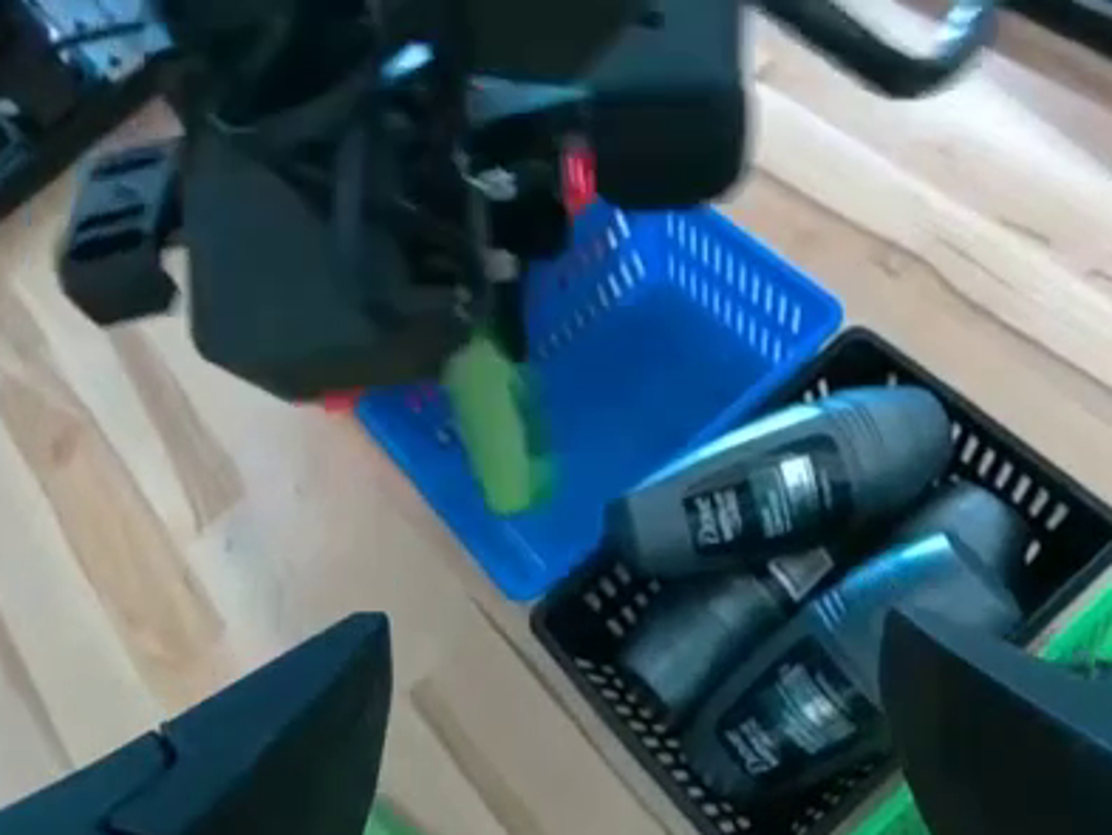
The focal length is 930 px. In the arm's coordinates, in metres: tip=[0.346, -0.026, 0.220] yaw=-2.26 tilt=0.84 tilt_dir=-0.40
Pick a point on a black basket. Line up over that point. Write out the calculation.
Black basket: pixel (804, 638)
Going straight down, the gripper lands at: (803, 822)
Offset right in the picture: about 0.007 m
Offset up in the picture: about 0.048 m
Picture right, in the arm's axes = (cos(yaw), sin(yaw)) = (cos(-2.26), sin(-2.26)) = (-0.636, -0.772)
Picture up, in the arm's axes = (-sin(yaw), cos(yaw)) = (0.772, -0.636)
Move = offset right * picture right + offset up * picture up = 0.007 * (-0.636, -0.772) + 0.048 * (0.772, -0.636) = (0.033, -0.036) m
Target = tip + move = (0.346, -0.026) + (0.033, -0.036) = (0.379, -0.062) m
Distance to move = sqrt(0.033^2 + (-0.036)^2) = 0.049 m
Already lined up (within 0.02 m)? 0.049 >= 0.02, so no
